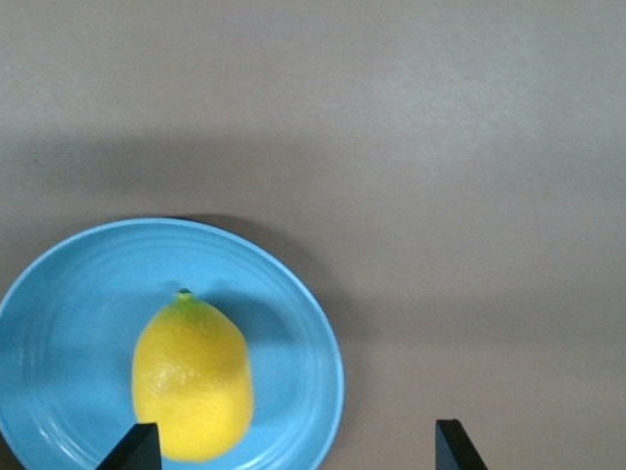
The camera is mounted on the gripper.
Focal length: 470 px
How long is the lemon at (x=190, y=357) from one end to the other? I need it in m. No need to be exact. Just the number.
0.08
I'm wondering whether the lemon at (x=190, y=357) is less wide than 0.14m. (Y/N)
Y
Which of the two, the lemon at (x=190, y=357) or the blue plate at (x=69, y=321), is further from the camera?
blue plate
